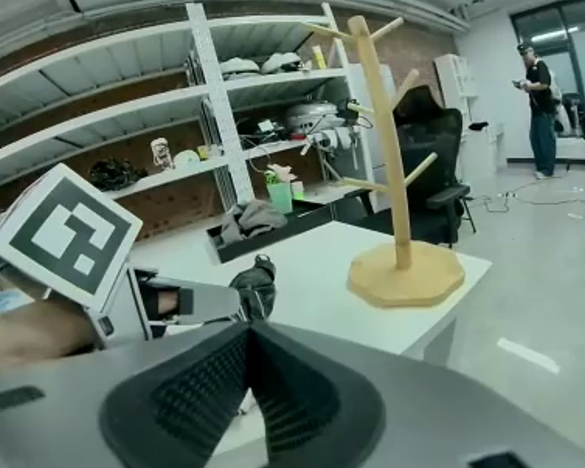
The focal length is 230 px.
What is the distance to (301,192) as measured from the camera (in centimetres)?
153.5

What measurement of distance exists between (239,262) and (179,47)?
1.57 metres

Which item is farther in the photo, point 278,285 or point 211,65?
point 211,65

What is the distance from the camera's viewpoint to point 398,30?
2.48 meters

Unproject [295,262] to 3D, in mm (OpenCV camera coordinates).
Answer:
(6, 53, 436)

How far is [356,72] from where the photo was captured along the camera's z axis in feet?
5.00

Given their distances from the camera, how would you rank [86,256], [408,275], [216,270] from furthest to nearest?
[216,270] > [408,275] > [86,256]

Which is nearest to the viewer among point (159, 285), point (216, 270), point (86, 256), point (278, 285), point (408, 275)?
point (86, 256)

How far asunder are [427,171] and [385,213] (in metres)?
0.36

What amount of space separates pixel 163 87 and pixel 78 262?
1.99m

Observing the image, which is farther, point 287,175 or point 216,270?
point 287,175

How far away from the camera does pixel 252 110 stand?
5.860 ft

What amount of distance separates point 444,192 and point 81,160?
2.32 meters

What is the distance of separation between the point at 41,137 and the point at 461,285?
1636 mm

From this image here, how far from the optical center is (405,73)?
2638 millimetres

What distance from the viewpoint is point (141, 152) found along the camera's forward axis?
1485mm

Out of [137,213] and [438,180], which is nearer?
[438,180]

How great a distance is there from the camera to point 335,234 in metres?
0.52

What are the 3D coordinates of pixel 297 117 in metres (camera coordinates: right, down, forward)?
(0.049, -0.816, 1.519)

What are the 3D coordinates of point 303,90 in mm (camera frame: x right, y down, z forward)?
(120, -1182, 1736)

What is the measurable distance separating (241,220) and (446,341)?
46.9 centimetres

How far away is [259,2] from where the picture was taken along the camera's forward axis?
1621 mm

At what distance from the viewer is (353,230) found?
524 millimetres
